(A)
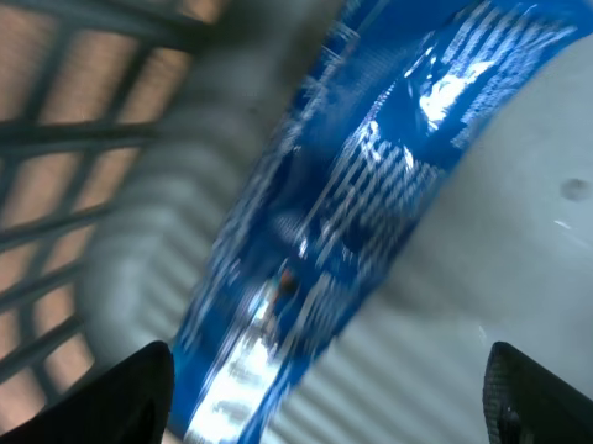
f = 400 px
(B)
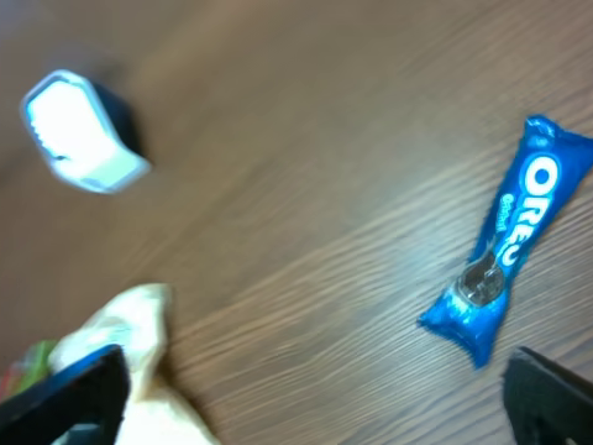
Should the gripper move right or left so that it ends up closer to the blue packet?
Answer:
Right
